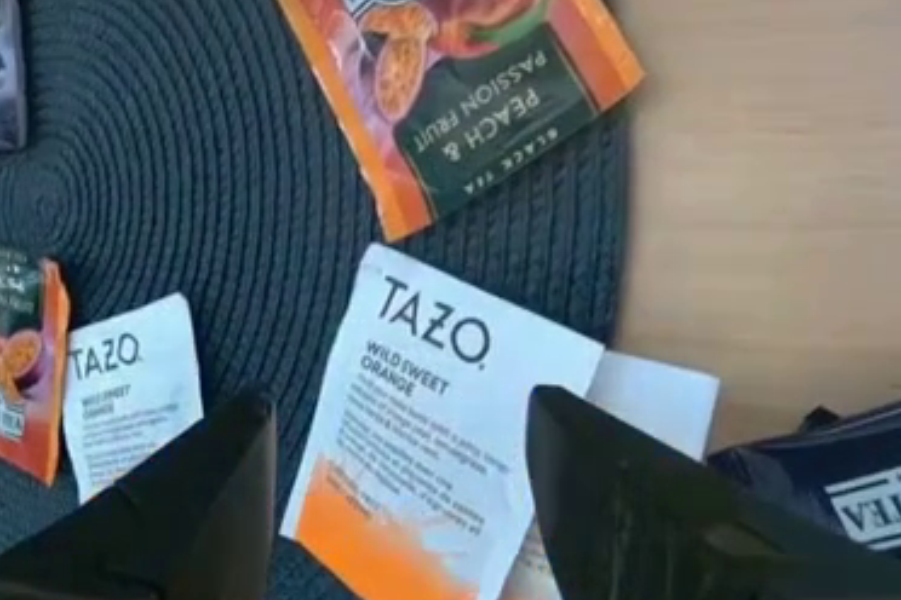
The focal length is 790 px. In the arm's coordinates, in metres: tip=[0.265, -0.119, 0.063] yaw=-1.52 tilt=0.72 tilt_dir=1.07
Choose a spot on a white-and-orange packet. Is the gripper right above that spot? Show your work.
White-and-orange packet: at (432, 451)
Spot straight below the gripper: (577, 383)
Gap right in the picture ≈ -0.030 m
Gap up in the picture ≈ -0.017 m
Picture right, in the arm's axes = (cos(yaw), sin(yaw)) = (cos(-1.52), sin(-1.52)) = (0.051, -0.999)
Picture up, in the arm's axes = (-sin(yaw), cos(yaw)) = (0.999, 0.051)
Move = gap right × picture right + gap up × picture up = -0.030 × (0.051, -0.999) + (-0.017) × (0.999, 0.051) = (-0.019, 0.029) m
New position = tip + move = (0.265, -0.119) + (-0.019, 0.029) = (0.246, -0.090) m
Length of the move = √((-0.019)² + 0.029²) = 0.035 m
Lined up (within 0.02 m)? 0.035 ≥ 0.02, so no
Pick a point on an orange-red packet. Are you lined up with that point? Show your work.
Orange-red packet: at (463, 37)
Spot straight below the gripper: (577, 383)
Gap right in the picture ≈ -0.022 m
Gap up in the picture ≈ 0.072 m
Picture right, in the arm's axes = (cos(yaw), sin(yaw)) = (cos(-1.52), sin(-1.52)) = (0.051, -0.999)
Picture up, in the arm's axes = (-sin(yaw), cos(yaw)) = (0.999, 0.051)
Move = gap right × picture right + gap up × picture up = -0.022 × (0.051, -0.999) + 0.072 × (0.999, 0.051) = (0.071, 0.026) m
New position = tip + move = (0.265, -0.119) + (0.071, 0.026) = (0.336, -0.093) m
Length of the move = √(0.071² + 0.026²) = 0.076 m
Lined up (within 0.02 m)? 0.076 ≥ 0.02, so no
